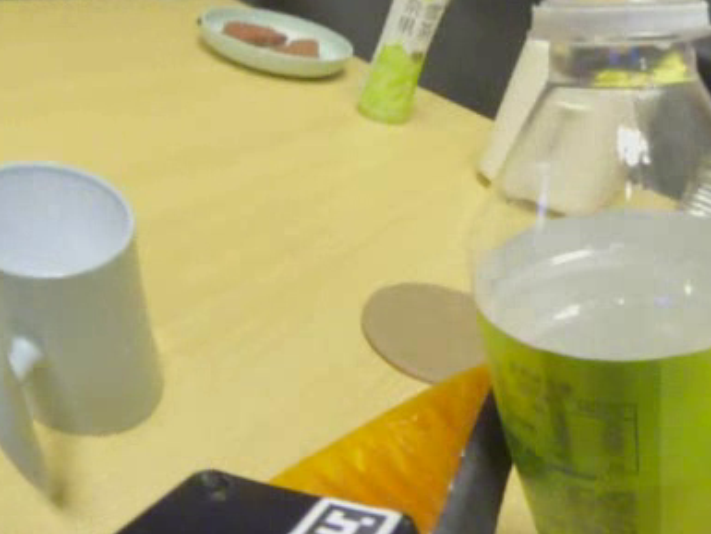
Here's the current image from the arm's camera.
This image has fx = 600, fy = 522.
**What's the distance from my viewpoint to the desk at (x=237, y=191)?**
~45.2 centimetres

**What's the distance from my viewpoint to the spot at (x=283, y=457)?**
~25.7 centimetres

**What's the distance from my viewpoint to the open bottle at (x=632, y=320)?**
~8.8 centimetres

**What's the distance from my viewpoint to the spot at (x=708, y=346)?**
~8.4 centimetres

**What's the distance from my viewpoint to the spot at (x=272, y=178)?**
~48.2 centimetres

**What's the distance from my viewpoint to the spot at (x=420, y=315)?**
~36.8 centimetres

**Checking: how far is the spot at (x=187, y=259) from my camera right now?**
~36.5 centimetres

